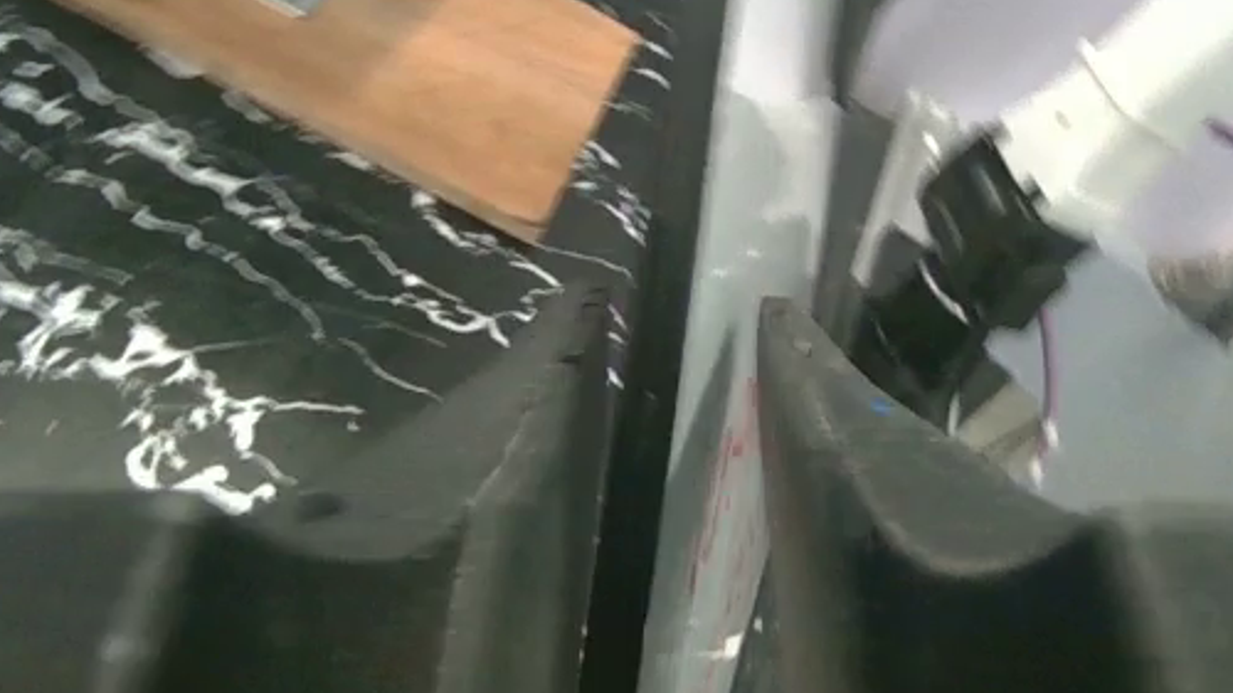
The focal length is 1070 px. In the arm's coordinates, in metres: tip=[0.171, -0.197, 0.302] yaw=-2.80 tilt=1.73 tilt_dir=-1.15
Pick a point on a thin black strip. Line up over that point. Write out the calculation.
Thin black strip: at (630, 531)
Where the gripper would land: below the picture
Gap right in the picture ≈ -0.013 m
Gap up in the picture ≈ -0.045 m (as if seen from straight overhead; perspective puts the point's pixel above the landing spot)
Picture right, in the arm's axes = (cos(yaw), sin(yaw)) = (cos(-2.80), sin(-2.80)) = (-0.942, -0.335)
Picture up, in the arm's axes = (-sin(yaw), cos(yaw)) = (0.335, -0.942)
Move = gap right × picture right + gap up × picture up = -0.013 × (-0.942, -0.335) + (-0.045) × (0.335, -0.942) = (-0.003, 0.047) m
Goal = tip + move = (0.171, -0.197) + (-0.003, 0.047) = (0.168, -0.150) m
Distance to move = √((-0.003)² + 0.047²) = 0.047 m
Lined up already (within 0.02 m)? 0.047 ≥ 0.02, so no
